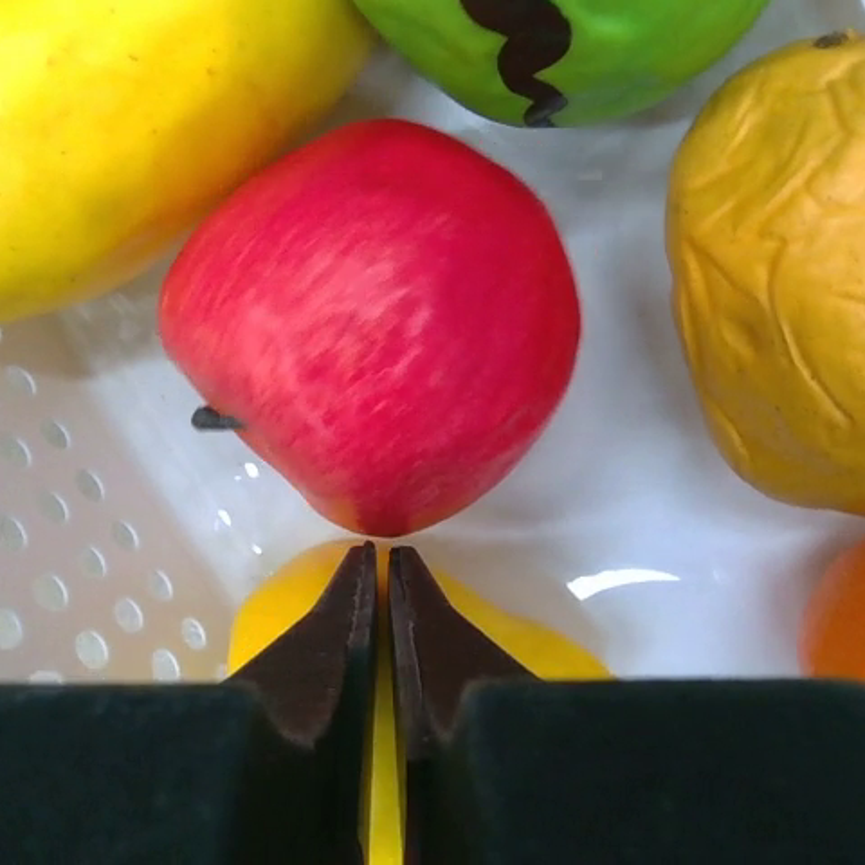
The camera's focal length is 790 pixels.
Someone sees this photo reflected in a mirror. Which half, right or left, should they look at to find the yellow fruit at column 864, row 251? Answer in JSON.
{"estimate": "left"}
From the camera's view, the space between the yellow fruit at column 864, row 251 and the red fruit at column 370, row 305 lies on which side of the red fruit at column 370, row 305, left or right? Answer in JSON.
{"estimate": "right"}
